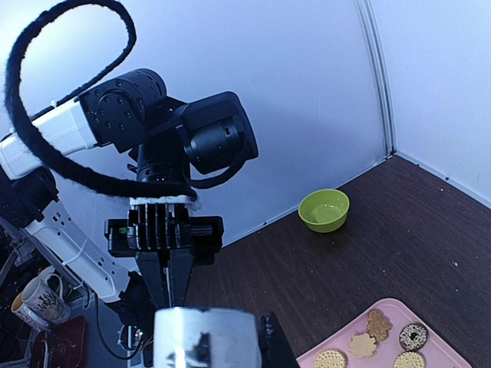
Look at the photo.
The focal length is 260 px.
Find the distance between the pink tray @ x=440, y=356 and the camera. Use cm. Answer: Measured from the camera, the pink tray @ x=440, y=356 is 24.6 cm away.
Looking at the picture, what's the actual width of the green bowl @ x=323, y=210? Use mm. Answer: A grasp on the green bowl @ x=323, y=210 requires a jaw opening of about 110 mm.
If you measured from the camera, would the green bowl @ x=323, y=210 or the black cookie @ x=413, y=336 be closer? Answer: When the green bowl @ x=323, y=210 and the black cookie @ x=413, y=336 are compared by distance to the camera, the closer is the black cookie.
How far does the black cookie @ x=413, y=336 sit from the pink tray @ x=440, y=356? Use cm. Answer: The estimated distance from the black cookie @ x=413, y=336 to the pink tray @ x=440, y=356 is 5.8 cm.
